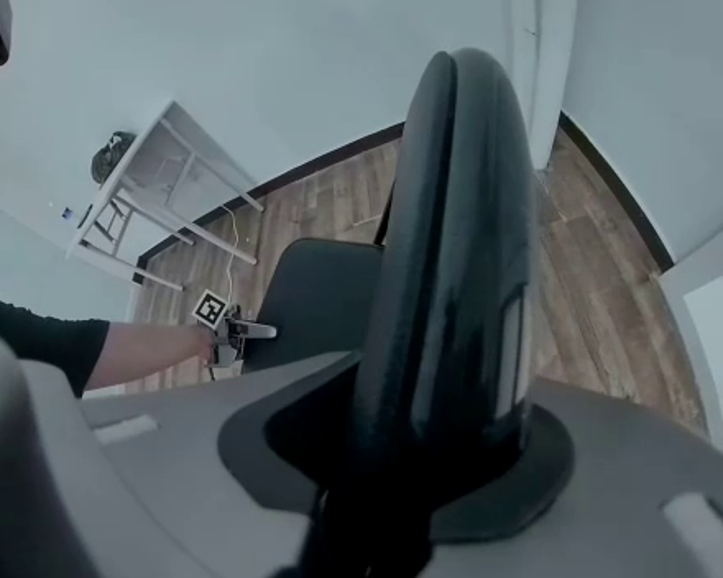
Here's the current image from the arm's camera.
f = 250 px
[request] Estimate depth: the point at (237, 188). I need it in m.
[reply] 1.307 m
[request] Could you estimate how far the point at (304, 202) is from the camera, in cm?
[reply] 131.4 cm
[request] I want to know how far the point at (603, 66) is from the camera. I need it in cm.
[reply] 34.5 cm
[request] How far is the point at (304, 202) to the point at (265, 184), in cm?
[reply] 34.1 cm
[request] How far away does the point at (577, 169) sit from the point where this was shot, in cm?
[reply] 68.5 cm
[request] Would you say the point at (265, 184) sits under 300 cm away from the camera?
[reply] yes
